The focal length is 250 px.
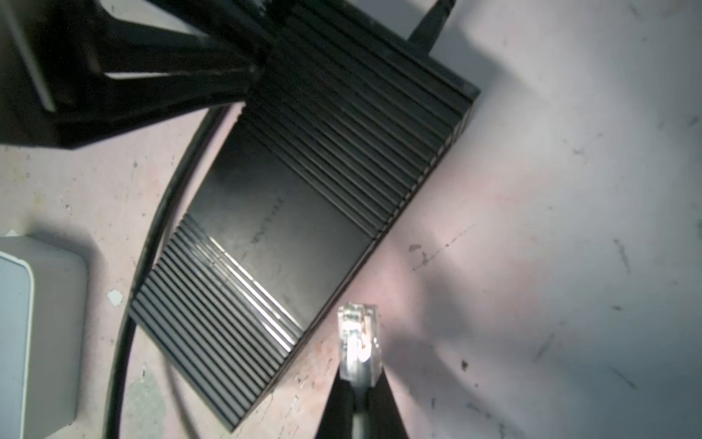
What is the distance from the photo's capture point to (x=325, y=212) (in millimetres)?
88

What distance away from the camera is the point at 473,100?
75 millimetres

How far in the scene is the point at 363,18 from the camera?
0.083 m

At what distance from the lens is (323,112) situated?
88 mm

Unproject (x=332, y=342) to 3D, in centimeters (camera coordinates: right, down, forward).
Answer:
(-1.1, 4.8, 11.2)

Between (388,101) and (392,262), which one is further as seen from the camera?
(392,262)

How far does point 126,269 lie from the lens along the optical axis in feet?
0.468

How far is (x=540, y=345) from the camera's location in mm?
92

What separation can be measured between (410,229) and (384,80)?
0.172 feet

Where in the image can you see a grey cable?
(358,421)

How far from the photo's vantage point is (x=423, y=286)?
0.102 metres

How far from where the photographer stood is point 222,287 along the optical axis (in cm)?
9.6

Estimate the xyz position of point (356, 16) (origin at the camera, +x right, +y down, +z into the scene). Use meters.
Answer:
(0.000, -0.067, 0.084)

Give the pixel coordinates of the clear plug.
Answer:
(358, 338)

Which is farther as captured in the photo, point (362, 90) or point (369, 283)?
point (369, 283)

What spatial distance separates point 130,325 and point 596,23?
0.251m

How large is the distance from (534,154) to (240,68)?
114 millimetres

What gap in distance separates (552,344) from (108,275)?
0.746 feet
